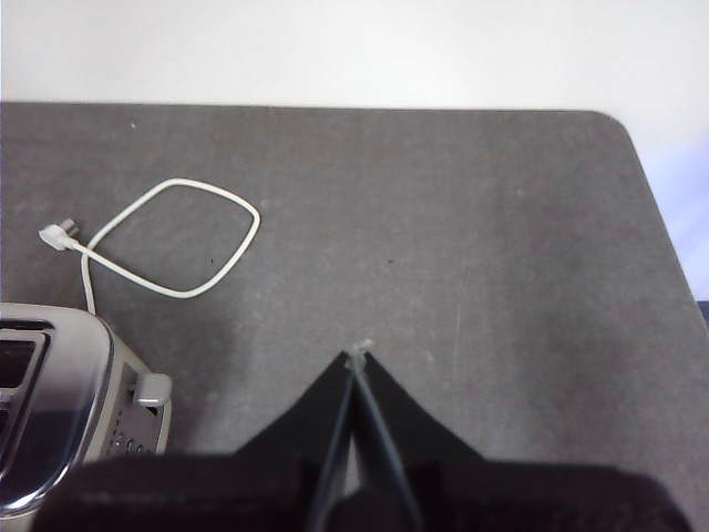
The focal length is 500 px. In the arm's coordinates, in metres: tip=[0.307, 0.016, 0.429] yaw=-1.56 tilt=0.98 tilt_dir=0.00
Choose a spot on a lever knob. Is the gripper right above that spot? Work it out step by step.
Lever knob: pixel (151, 389)
Going straight down, the gripper lands: below the image
Error right in the image ≈ -0.164 m
Error up in the image ≈ 0.092 m
Image right, in the arm's axes = (cos(yaw), sin(yaw)) = (cos(-1.56), sin(-1.56)) = (0.011, -1.000)
Image up, in the arm's axes = (-sin(yaw), cos(yaw)) = (1.000, 0.011)
Move = error right × image right + error up × image up = -0.164 × (0.011, -1.000) + 0.092 × (1.000, 0.011) = (0.090, 0.165) m
New position = tip + move = (0.307, 0.016) + (0.090, 0.165) = (0.397, 0.181) m
Length of the move = √(0.090² + 0.165²) = 0.188 m
Lined up (within 0.02 m)? 0.188 ≥ 0.02, so no
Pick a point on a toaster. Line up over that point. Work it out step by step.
Toaster: pixel (67, 399)
Going straight down, the gripper lands: below the image
Error right in the image ≈ -0.203 m
Error up in the image ≈ 0.067 m
Image right, in the arm's axes = (cos(yaw), sin(yaw)) = (cos(-1.56), sin(-1.56)) = (0.011, -1.000)
Image up, in the arm's axes = (-sin(yaw), cos(yaw)) = (1.000, 0.011)
Move = error right × image right + error up × image up = -0.203 × (0.011, -1.000) + 0.067 × (1.000, 0.011) = (0.065, 0.204) m
New position = tip + move = (0.307, 0.016) + (0.065, 0.204) = (0.372, 0.220) m
Length of the move = √(0.065² + 0.204²) = 0.214 m
Already lined up (within 0.02 m)? 0.214 ≥ 0.02, so no
